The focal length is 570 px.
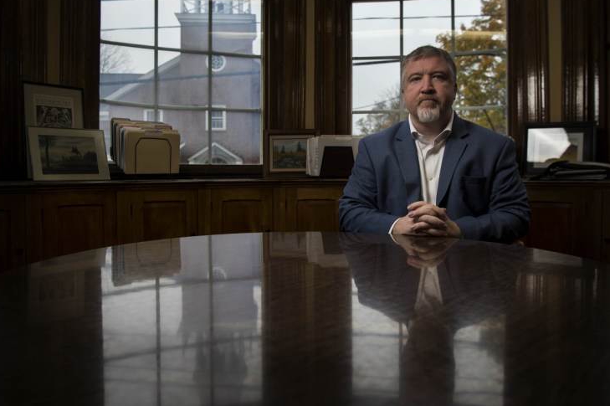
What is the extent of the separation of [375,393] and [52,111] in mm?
3174

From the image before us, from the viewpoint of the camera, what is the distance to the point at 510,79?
3.86m

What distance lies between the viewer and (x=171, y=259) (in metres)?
1.13

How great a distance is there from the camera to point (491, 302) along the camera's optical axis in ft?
2.49

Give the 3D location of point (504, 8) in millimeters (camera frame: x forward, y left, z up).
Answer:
(3894, -1352, 1318)

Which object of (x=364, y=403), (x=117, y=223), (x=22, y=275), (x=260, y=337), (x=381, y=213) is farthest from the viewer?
(x=117, y=223)

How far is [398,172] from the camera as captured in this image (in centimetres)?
205

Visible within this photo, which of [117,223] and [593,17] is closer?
[117,223]

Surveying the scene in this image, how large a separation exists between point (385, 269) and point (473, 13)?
3428 mm

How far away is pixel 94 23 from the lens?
3.43 m

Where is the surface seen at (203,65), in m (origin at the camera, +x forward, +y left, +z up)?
(3.96, 0.70, 0.95)

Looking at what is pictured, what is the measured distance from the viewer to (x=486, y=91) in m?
3.97

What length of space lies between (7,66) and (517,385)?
3286mm

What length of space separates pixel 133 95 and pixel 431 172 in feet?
7.62

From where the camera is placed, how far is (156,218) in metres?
3.11

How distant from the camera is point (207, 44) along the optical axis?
396cm

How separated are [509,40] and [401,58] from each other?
73 cm

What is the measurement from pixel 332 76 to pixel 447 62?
198cm

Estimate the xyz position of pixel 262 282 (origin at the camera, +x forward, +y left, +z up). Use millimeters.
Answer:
(900, 67, -125)

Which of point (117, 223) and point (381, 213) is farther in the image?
point (117, 223)

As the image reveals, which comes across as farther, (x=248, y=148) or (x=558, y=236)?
(x=248, y=148)

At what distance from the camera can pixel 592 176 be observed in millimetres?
3085

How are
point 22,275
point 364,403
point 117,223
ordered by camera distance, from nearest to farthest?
point 364,403 → point 22,275 → point 117,223
